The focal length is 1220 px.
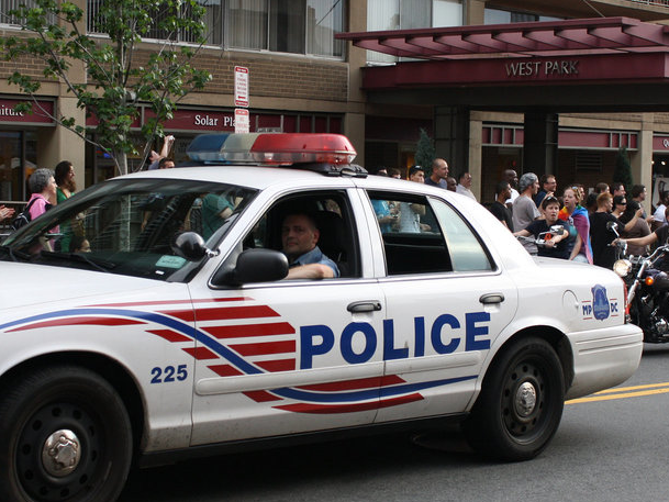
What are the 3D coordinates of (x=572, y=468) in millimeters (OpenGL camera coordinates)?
(1429, -1304, -7289)

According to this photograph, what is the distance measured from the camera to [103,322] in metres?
5.36

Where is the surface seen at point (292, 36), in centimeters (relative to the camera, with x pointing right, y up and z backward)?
(-85, 434, -2477)

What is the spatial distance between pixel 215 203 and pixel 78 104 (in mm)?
10726

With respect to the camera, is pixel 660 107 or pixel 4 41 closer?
pixel 4 41

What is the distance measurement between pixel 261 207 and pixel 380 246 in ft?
2.48

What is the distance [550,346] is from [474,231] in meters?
0.87

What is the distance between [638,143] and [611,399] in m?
24.4

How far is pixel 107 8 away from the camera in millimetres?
15730

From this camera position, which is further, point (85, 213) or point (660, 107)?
point (660, 107)

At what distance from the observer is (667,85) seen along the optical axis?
23.3 m

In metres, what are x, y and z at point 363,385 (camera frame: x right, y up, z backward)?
(0.15, -0.70, -6.36)

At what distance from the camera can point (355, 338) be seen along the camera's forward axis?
248 inches

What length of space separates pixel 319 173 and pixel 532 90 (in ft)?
60.8

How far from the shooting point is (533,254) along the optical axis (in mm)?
8667

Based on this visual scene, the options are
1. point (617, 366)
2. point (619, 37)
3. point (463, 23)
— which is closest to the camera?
point (617, 366)

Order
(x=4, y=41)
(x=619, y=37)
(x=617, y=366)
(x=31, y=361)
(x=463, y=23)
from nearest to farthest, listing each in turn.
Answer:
1. (x=31, y=361)
2. (x=617, y=366)
3. (x=4, y=41)
4. (x=619, y=37)
5. (x=463, y=23)

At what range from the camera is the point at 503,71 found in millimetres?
24262

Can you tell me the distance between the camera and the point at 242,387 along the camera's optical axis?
19.2 ft

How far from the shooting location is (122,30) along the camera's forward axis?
616 inches

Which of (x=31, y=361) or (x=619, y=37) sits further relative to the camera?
(x=619, y=37)

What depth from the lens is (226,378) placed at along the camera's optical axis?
19.0 ft

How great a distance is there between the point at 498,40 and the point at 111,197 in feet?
55.1
